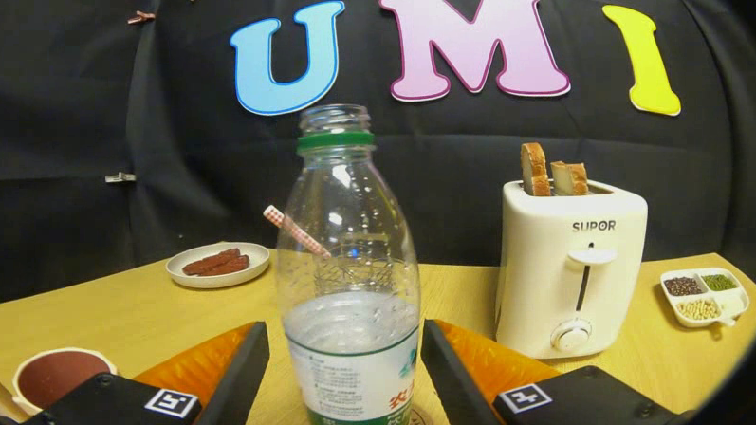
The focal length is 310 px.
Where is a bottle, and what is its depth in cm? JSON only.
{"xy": [348, 264], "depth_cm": 11.3}
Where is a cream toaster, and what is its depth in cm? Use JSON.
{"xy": [571, 235], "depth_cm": 18.0}
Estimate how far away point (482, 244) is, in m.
0.546
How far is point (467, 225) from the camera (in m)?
0.553
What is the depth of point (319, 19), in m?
0.609
